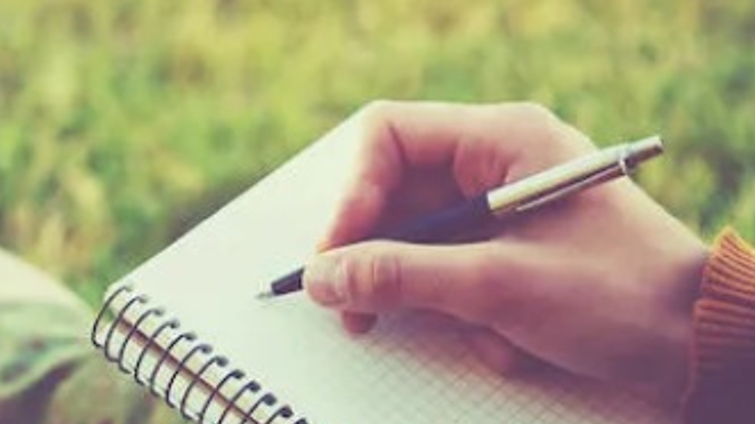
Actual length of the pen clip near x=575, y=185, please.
3.7cm
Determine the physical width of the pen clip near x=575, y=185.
0.4cm
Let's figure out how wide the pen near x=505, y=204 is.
0.9cm
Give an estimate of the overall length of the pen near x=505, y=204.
12.9cm
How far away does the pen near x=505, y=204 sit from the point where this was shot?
83.4cm
